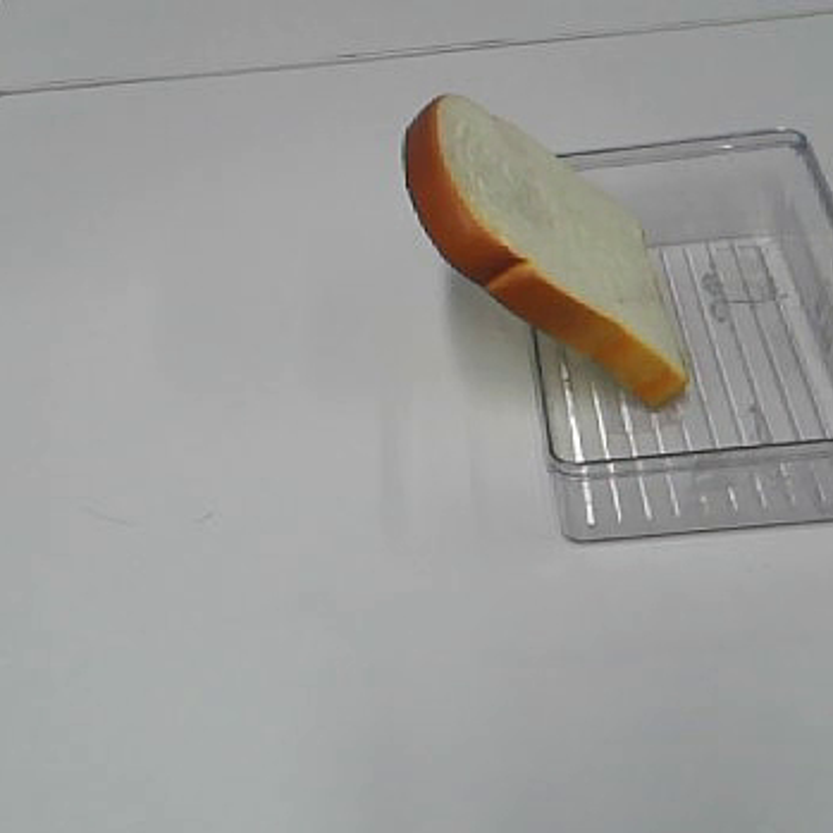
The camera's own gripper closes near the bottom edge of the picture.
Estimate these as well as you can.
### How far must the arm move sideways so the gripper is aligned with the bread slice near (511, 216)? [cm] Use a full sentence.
The TCP must translate sideways to align with the bread slice near (511, 216), by 4.4 cm right.

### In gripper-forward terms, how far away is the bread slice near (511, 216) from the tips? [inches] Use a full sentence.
The axial distance from the jaws to the bread slice near (511, 216) is 13.9 in.

